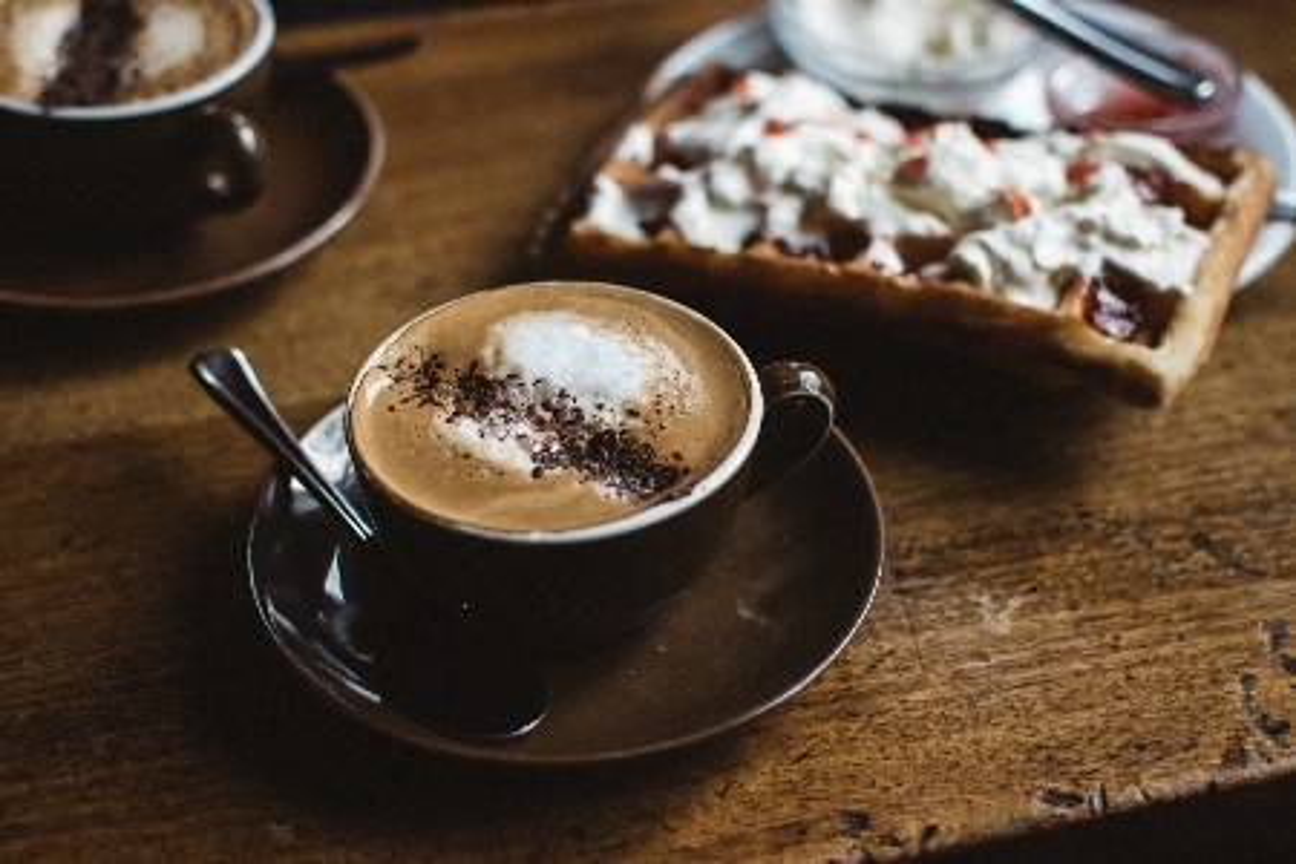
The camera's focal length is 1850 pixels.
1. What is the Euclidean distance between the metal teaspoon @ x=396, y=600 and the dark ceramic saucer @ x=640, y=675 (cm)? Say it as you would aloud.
six centimetres
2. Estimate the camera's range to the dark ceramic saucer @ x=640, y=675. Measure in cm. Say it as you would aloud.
forty-three centimetres
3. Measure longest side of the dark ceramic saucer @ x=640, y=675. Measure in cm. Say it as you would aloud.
fourteen centimetres
